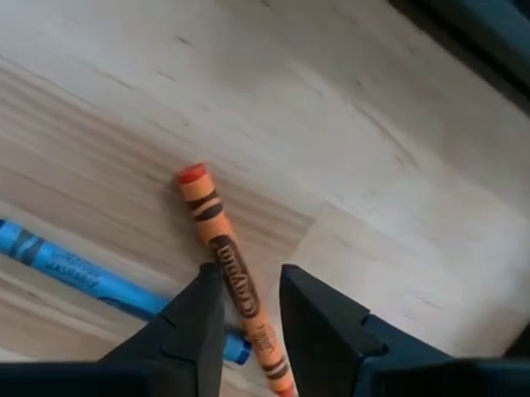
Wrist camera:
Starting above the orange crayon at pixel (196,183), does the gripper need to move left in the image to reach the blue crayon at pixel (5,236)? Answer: Yes
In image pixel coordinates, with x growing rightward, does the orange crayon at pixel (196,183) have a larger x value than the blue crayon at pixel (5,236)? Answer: Yes
